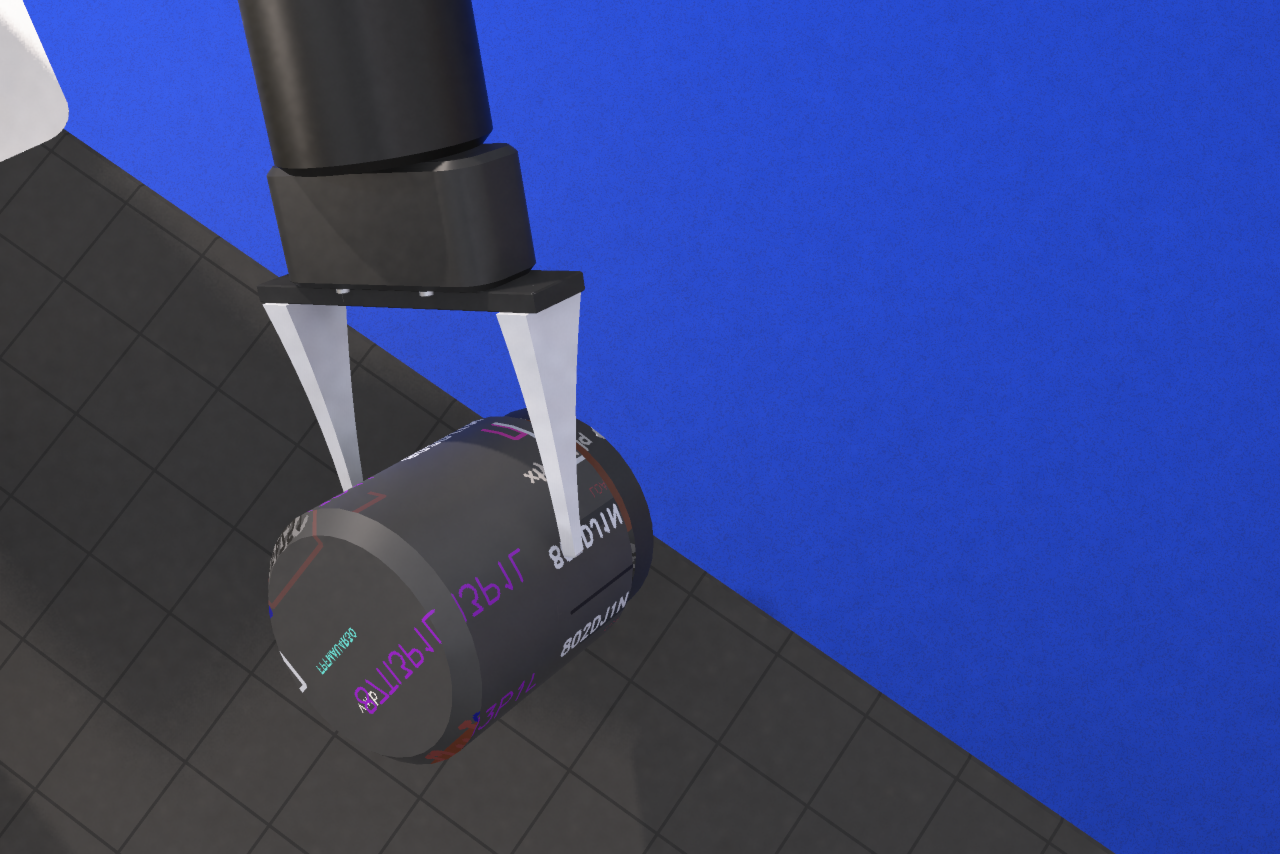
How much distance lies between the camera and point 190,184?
141.4 cm

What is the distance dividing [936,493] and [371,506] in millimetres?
995

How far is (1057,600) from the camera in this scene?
1.315 m

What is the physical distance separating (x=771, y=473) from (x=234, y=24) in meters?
0.717

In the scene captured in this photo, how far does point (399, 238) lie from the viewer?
40.3 centimetres

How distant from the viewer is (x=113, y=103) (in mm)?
1434

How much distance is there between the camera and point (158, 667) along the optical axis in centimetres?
56.5

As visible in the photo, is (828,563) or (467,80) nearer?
(467,80)

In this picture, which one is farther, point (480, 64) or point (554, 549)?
point (554, 549)

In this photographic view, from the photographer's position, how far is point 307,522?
41.8 cm

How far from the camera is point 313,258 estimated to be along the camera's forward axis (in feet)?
1.396

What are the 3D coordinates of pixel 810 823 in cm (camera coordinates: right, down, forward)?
(6.6, 15.4, 54.9)

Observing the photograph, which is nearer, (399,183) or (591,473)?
(399,183)

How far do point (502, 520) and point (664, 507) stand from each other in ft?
3.016

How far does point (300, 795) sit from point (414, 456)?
0.593 feet

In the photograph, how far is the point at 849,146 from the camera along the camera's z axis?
4.641 feet

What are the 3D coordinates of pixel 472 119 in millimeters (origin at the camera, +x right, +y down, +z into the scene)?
(-47, -87, 398)
